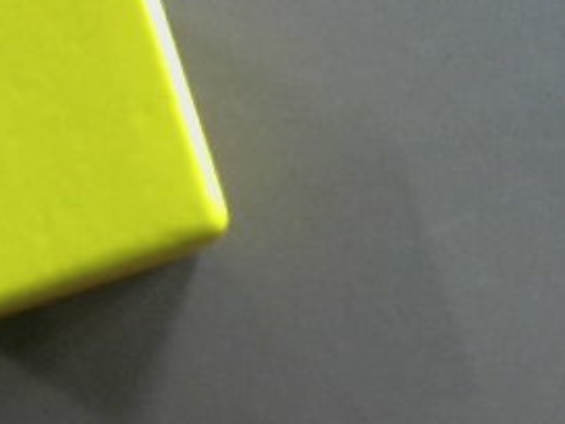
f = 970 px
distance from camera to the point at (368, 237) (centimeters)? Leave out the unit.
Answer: 18.1
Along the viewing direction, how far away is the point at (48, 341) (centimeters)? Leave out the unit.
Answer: 17.2
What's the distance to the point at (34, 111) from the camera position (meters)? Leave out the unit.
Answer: 0.126
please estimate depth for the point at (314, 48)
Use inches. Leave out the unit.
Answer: 7.2
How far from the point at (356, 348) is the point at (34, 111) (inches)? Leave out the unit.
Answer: 3.2
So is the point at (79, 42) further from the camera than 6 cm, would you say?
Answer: Yes
